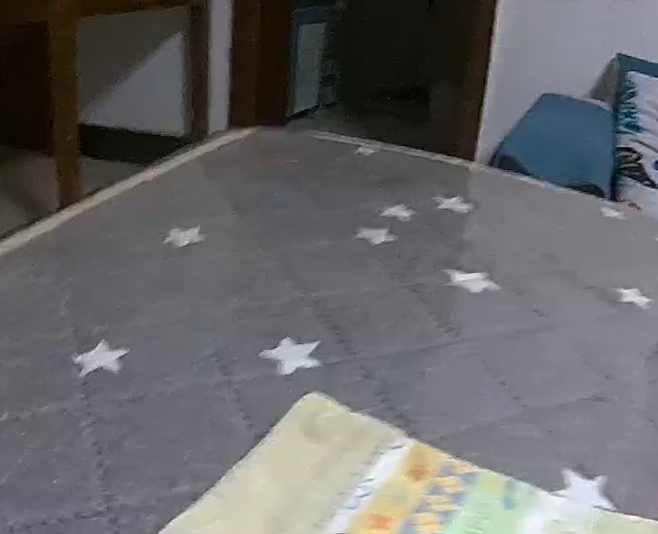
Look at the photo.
[request] Distance of point x=153, y=19 from the lens?
A: 7.5 ft B: 13.7 ft
[reply] A: 7.5 ft
[request] How far does point x=611, y=74 lie from the point of view of this shot?
A: 3.4 ft B: 5.9 ft
[reply] B: 5.9 ft
[request] How far from point x=35, y=117 is point x=7, y=105?
A: 0.6 ft B: 0.4 ft
[reply] A: 0.6 ft
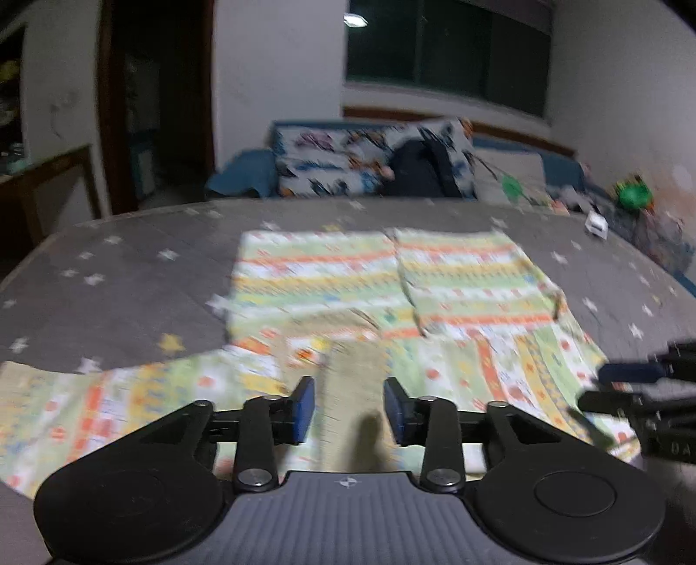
[request] Distance of point x=106, y=209 from the lens?
A: 3.0 ft B: 5.6 ft
[reply] B: 5.6 ft
[request] How far does point x=507, y=71 lie from the point of view of this shot?
A: 3.1 ft B: 14.4 ft C: 6.7 ft
[reply] C: 6.7 ft
[request] How far from point x=507, y=71 is point x=271, y=48?
A: 6.7 ft B: 13.9 ft
[reply] A: 6.7 ft
